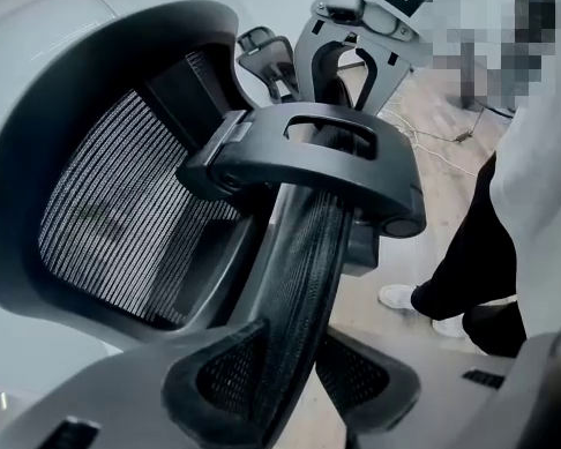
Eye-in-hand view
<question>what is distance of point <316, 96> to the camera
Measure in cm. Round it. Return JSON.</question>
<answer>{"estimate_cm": 15}</answer>
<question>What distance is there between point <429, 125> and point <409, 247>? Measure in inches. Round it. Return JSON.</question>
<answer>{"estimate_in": 45}</answer>
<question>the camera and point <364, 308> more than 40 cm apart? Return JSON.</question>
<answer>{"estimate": true}</answer>
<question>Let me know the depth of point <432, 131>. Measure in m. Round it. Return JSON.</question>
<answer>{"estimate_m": 1.01}</answer>
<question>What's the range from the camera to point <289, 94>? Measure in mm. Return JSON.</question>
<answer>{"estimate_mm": 1391}</answer>
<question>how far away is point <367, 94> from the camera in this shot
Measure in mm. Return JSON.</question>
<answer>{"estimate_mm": 132}</answer>
